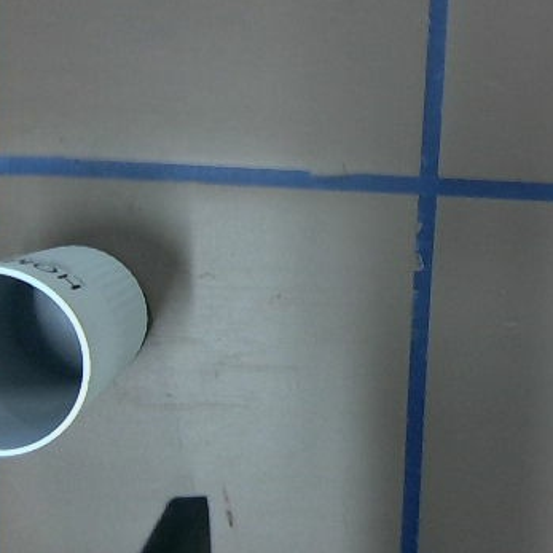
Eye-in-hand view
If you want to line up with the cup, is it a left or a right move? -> left
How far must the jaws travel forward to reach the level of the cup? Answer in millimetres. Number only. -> 233
